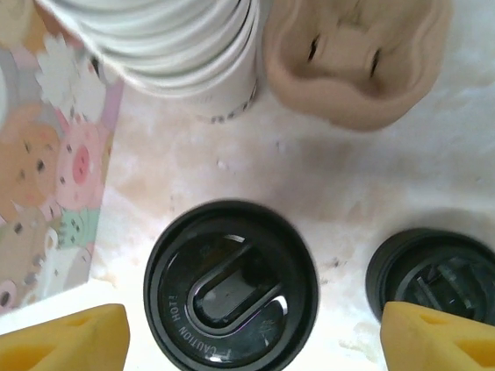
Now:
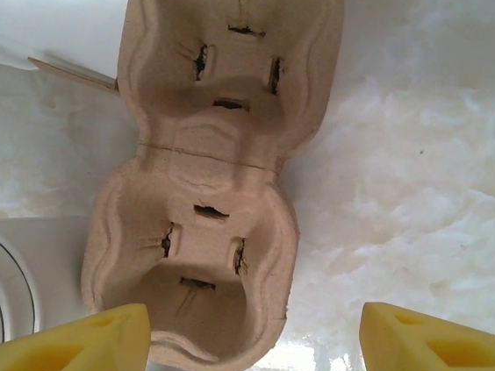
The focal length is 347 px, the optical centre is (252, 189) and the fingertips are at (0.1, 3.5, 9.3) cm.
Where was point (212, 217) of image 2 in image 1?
[354, 28]
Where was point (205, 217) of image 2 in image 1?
[348, 28]
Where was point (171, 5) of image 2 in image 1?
out of view
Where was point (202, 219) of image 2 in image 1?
[344, 30]
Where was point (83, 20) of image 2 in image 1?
out of view
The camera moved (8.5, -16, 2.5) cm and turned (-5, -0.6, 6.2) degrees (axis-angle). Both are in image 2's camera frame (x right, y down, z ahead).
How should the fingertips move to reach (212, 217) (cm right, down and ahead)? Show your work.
In image 1: (354, 28)
Lens distortion: small
Corrected for the turn = (354, 28) rotated by (5, 0.6, -6.2) degrees = (342, -22)
Shift in y = -22 − 217 = -239 px
Pixels from centre = -22 − 189 = -211 px
Depth = (focal length × move down − pixels from centre × move ahead) ÷ shift = (347 × (-16) − (-211) × 2.5) ÷ (-239) = (-5552 − (-527.5)) ÷ (-239) = -5024.5 ÷ (-239) = 21.0 cm
Right of the camera = (x − centre x) × depth ÷ focal length = (212 − 252) × 21.0 ÷ 347 = -2.4 cm
Down from the camera = (y − centre y) × depth ÷ focal length = (217 − 189) × 21.0 ÷ 347 = 1.7 cm
Offset = (right, down, depth) − fingertips = (-2.4, 1.7, 21.0) − (0.1, 3.5, 9.3) = (-2.5, -1.8, 11.7) cm
Between the fingers? no
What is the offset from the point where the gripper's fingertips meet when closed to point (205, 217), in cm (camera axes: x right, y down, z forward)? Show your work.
In image 1: (348, 28)
Lens distortion: small
Corrected for the turn = (348, 28) rotated by (5, 0.6, -6.2) degrees = (336, -21)
Shift in y = -21 − 217 = -238 px
Pixels from centre = -21 − 189 = -210 px
Depth = (focal length × move down − pixels from centre × move ahead) ÷ shift = (347 × (-16) − (-210) × 2.5) ÷ (-238) = (-5552 − (-525)) ÷ (-238) = -5027 ÷ (-238) = 21.1 cm
Right of the camera = (x − centre x) × depth ÷ focal length = (205 − 252) × 21.1 ÷ 347 = -2.9 cm
Down from the camera = (y − centre y) × depth ÷ focal length = (217 − 189) × 21.1 ÷ 347 = 1.7 cm
Offset = (right, down, depth) − fingertips = (-2.9, 1.7, 21.1) − (0.1, 3.5, 9.3) = (-3.0, -1.8, 11.8) cm
Between the fingers? no
